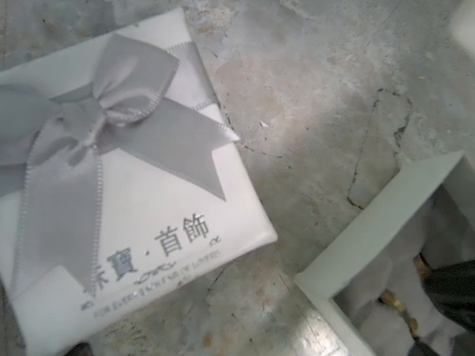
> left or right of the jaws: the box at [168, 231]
left
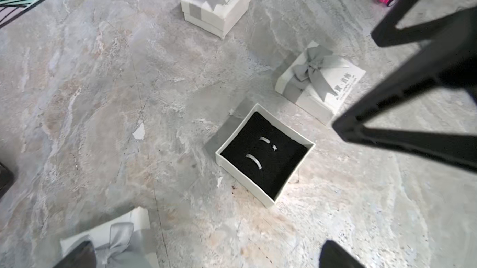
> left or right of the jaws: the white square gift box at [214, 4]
right
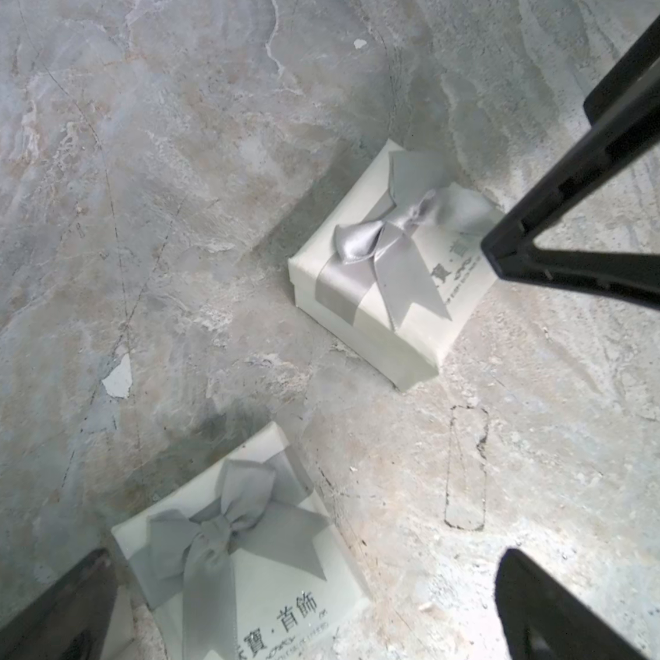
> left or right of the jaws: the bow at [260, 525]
left
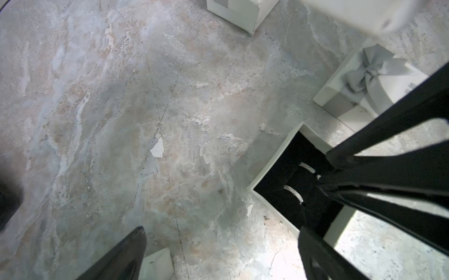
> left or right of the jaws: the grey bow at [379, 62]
right
